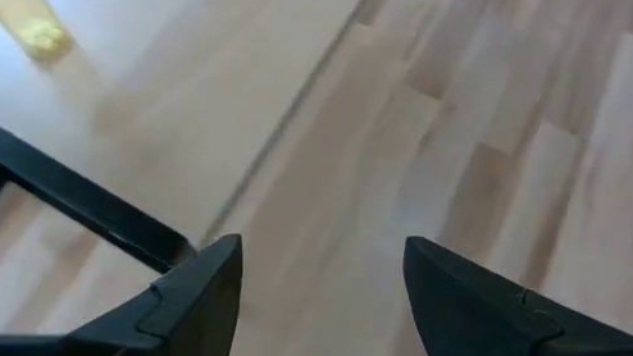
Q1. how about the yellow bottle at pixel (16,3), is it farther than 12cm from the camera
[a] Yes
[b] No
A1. [a] Yes

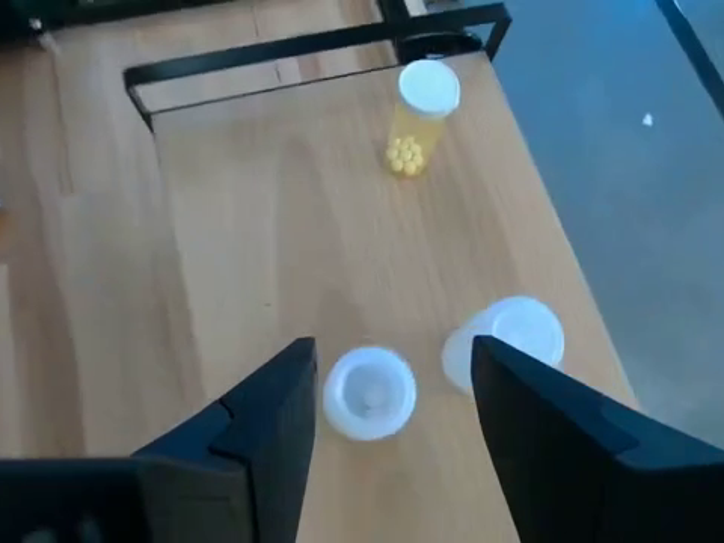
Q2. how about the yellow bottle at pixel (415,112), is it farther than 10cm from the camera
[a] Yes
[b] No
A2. [a] Yes

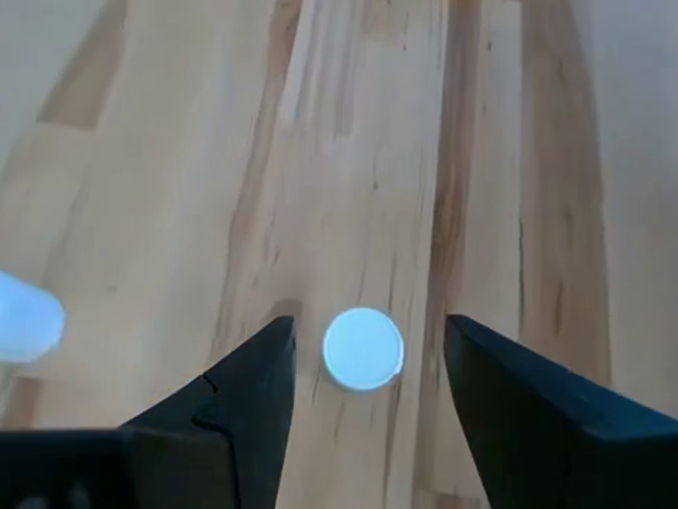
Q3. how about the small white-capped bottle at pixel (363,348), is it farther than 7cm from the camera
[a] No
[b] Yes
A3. [b] Yes

